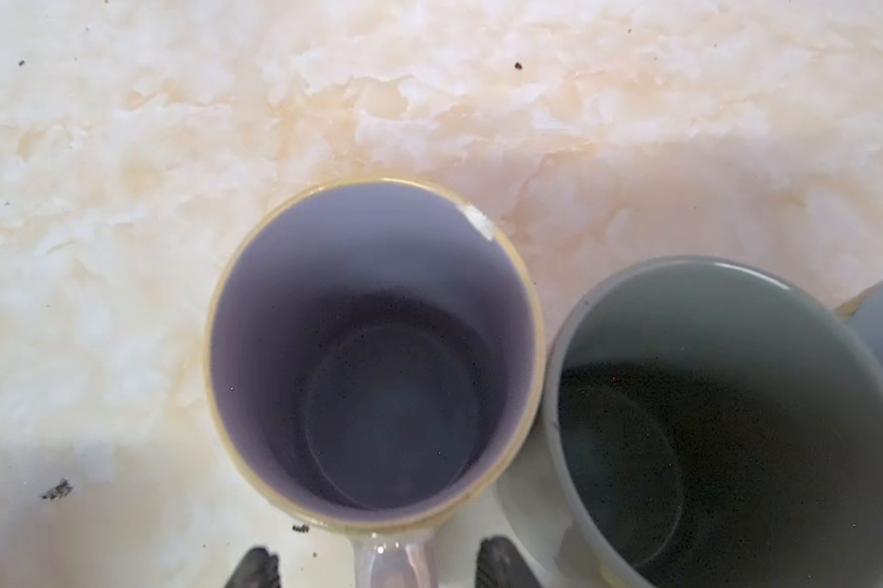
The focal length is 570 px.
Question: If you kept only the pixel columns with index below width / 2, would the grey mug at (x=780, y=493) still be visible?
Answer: no

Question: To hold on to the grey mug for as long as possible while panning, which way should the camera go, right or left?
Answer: right

